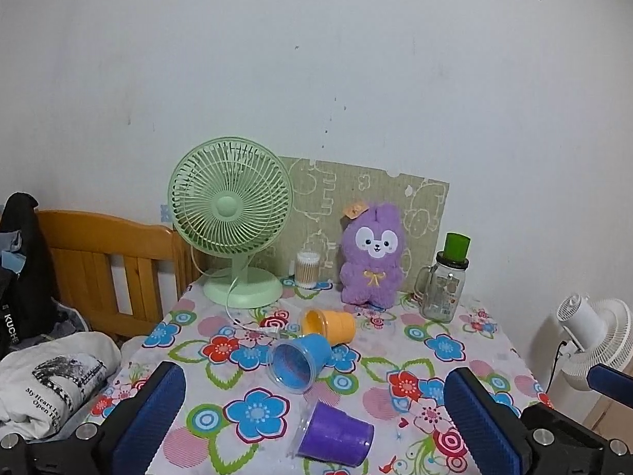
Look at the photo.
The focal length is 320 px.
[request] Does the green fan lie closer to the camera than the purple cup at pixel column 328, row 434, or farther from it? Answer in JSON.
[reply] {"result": "farther"}
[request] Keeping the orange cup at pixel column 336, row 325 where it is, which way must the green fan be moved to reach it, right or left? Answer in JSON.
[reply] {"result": "right"}
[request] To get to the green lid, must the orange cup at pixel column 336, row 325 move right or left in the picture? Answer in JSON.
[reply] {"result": "right"}
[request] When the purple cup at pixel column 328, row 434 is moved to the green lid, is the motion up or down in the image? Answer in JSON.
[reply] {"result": "up"}
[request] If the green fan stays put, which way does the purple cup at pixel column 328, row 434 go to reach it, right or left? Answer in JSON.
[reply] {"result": "left"}
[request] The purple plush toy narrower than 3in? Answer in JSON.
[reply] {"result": false}
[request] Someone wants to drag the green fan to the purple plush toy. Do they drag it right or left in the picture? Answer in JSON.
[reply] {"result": "right"}
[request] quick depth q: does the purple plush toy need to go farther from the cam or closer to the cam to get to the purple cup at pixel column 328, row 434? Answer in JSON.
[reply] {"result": "closer"}
